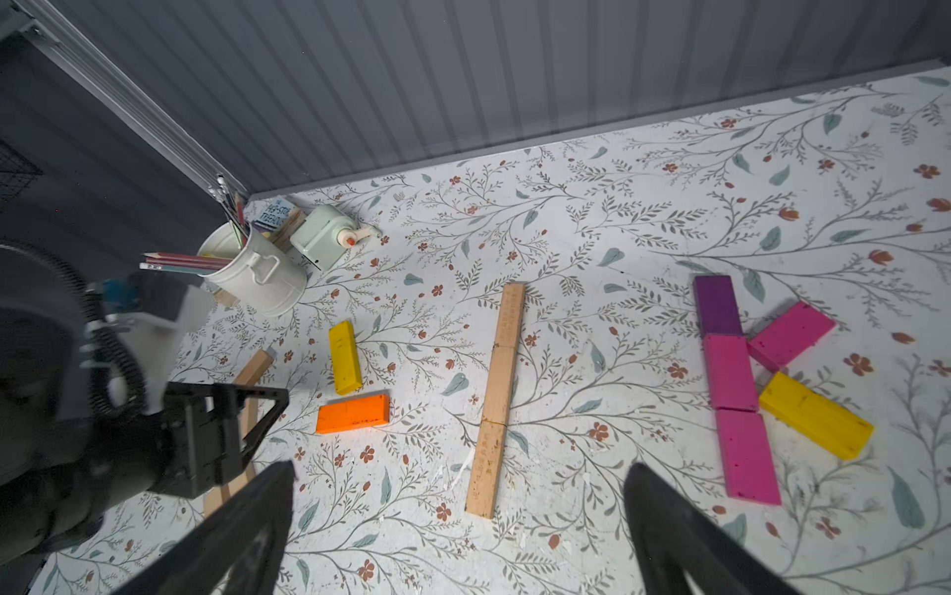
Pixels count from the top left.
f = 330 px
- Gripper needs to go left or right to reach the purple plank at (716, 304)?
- Right for the purple plank at (716, 304).
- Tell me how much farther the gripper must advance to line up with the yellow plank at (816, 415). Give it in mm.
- About 129 mm, forward only.
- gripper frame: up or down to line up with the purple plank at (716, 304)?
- To aim directly at the purple plank at (716, 304), the end effector must shift, in its own frame, down.
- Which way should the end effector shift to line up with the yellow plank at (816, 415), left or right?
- Confirmed: right.
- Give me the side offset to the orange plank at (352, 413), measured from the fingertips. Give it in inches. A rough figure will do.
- Something like 5 in to the left.
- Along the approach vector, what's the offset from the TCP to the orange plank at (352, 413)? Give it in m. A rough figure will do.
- The orange plank at (352, 413): 0.23 m.
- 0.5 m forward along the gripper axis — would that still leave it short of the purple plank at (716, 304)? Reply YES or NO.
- NO
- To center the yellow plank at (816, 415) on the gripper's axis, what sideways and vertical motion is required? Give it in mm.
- Move 272 mm to the right and 106 mm down.
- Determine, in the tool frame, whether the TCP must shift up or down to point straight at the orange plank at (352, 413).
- For pointing at the orange plank at (352, 413), the required vertical shift in the gripper's own frame is down.
